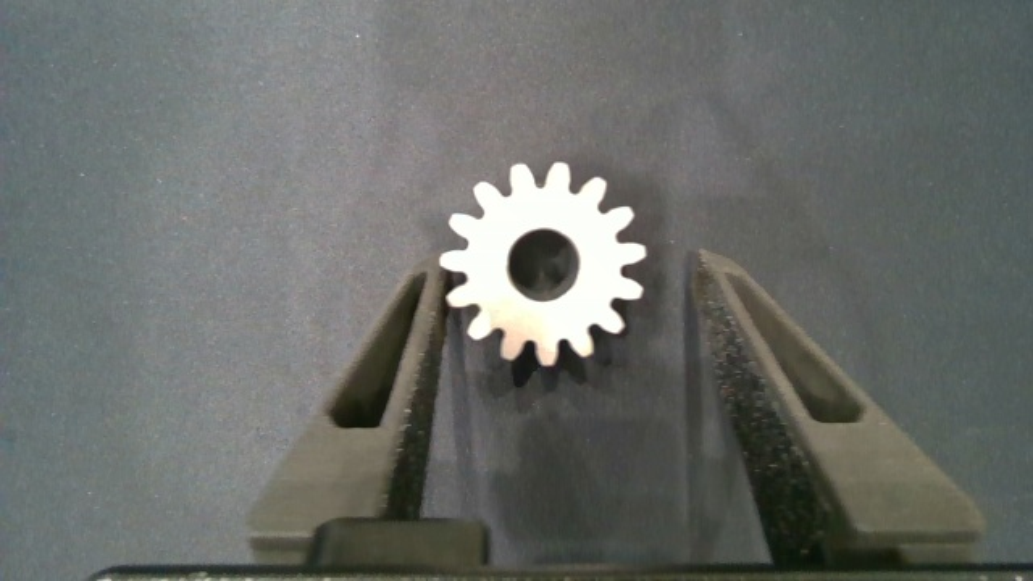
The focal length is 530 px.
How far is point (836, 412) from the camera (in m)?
0.083
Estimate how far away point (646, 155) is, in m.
0.130
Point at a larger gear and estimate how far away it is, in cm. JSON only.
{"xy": [539, 305], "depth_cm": 10.9}
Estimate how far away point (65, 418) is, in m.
0.136
